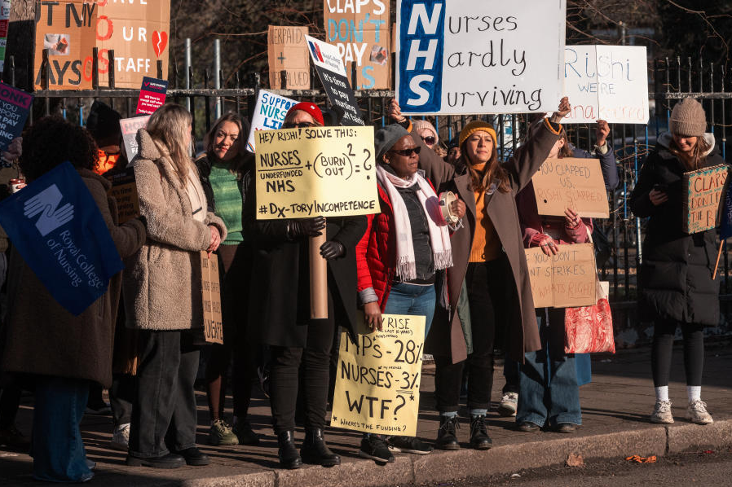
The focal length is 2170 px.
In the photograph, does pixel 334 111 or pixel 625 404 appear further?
pixel 625 404

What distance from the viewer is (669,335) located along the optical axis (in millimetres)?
14202

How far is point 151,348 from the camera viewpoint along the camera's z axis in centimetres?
1111

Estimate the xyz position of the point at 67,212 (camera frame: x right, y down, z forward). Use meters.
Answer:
(-1.37, -0.14, 9.95)

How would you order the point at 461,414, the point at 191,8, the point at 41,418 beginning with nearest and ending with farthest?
the point at 41,418 < the point at 461,414 < the point at 191,8

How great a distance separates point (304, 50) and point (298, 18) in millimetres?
18292

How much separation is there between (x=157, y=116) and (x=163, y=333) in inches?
44.1

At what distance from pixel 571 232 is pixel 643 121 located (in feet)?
13.9

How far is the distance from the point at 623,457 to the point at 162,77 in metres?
5.41

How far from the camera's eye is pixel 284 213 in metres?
11.2

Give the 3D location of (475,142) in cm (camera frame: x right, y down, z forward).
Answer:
(65, -59, 1280)

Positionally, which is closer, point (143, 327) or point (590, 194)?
point (143, 327)

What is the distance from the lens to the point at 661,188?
14177 mm

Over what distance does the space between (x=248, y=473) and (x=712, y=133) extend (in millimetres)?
5768

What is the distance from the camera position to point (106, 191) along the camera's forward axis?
10548mm

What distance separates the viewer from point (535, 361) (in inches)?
541

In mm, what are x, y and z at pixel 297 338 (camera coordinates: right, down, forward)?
(-352, 491, 11220)

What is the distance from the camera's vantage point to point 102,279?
32.5 feet

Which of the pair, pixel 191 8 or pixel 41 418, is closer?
pixel 41 418

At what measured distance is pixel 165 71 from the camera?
1684 cm

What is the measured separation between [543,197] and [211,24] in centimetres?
2906

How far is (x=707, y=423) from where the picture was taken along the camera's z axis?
547 inches

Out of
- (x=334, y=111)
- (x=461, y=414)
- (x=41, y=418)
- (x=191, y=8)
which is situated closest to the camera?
(x=41, y=418)
